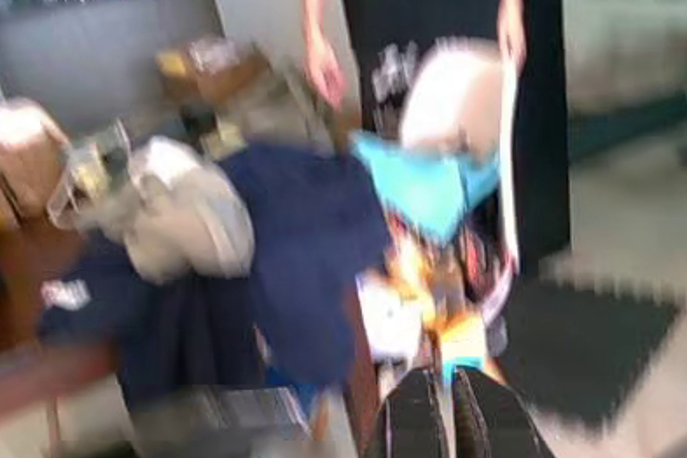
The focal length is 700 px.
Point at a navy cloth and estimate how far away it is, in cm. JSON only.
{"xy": [299, 296], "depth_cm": 75.4}
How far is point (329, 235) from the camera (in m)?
0.769
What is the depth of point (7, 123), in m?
1.043
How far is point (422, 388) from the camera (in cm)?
10.1
